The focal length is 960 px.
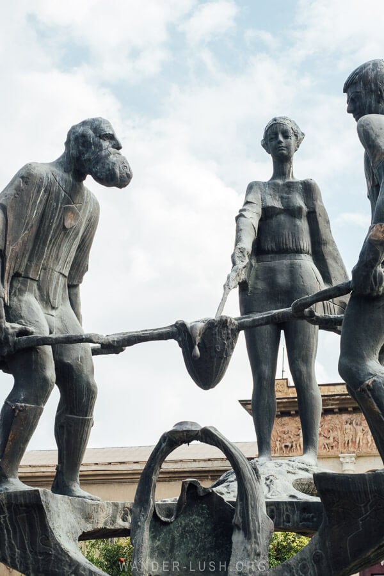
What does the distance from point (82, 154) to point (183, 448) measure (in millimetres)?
26388

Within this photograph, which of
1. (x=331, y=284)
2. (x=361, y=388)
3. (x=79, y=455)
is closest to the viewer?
(x=361, y=388)

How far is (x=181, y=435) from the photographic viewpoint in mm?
6008

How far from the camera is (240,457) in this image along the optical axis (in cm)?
593

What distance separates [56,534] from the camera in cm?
623

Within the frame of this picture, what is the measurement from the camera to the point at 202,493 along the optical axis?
6.27 meters

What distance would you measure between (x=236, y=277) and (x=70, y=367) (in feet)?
5.43

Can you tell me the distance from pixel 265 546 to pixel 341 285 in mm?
1681

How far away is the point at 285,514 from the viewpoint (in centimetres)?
671

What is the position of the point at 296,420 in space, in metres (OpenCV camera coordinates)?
(2.85, 3.64, 26.31)

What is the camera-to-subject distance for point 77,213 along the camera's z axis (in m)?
7.12

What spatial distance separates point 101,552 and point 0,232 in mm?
10471

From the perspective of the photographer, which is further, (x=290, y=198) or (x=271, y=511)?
(x=290, y=198)

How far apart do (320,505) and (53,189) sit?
2951 millimetres

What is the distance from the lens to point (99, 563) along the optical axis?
15906mm

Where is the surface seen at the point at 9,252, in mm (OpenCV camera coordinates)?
(-1302, -253, 6840)

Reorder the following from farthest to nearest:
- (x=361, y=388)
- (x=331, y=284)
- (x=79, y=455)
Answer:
(x=331, y=284), (x=79, y=455), (x=361, y=388)

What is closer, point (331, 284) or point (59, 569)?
point (59, 569)

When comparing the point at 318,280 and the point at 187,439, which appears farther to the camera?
the point at 318,280

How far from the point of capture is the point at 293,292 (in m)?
8.05

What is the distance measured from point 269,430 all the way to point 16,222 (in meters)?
2.69

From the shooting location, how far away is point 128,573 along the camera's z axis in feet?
51.3

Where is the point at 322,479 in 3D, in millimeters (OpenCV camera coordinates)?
(781, 1149, 5754)
